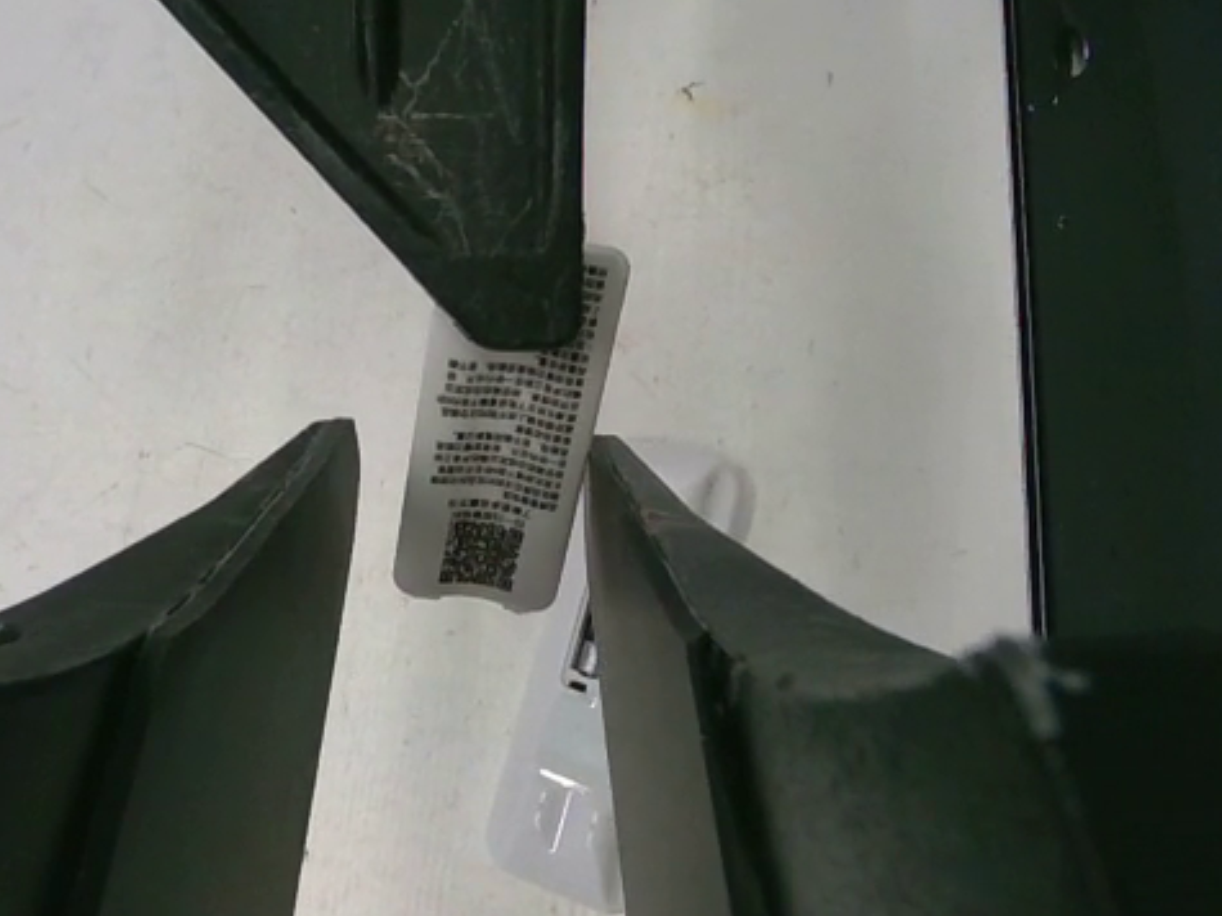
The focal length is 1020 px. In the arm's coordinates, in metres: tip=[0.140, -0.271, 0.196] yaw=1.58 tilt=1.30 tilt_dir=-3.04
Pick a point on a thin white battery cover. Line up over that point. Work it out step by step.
Thin white battery cover: pixel (505, 443)
Spot straight below the gripper: (465, 454)
Offset right in the picture ~ 0.010 m
Offset up in the picture ~ -0.003 m
Picture right, in the arm's axes = (cos(yaw), sin(yaw)) = (cos(1.58), sin(1.58)) = (-0.009, 1.000)
Picture up, in the arm's axes = (-sin(yaw), cos(yaw)) = (-1.000, -0.009)
Move = offset right * picture right + offset up * picture up = 0.010 * (-0.009, 1.000) + (-0.003) * (-1.000, -0.009) = (0.003, 0.010) m
New position = tip + move = (0.140, -0.271) + (0.003, 0.010) = (0.143, -0.261) m
Distance to move = sqrt(0.003**2 + 0.010**2) = 0.010 m
Lined up already (within 0.02 m)? 0.010 < 0.02, so yes
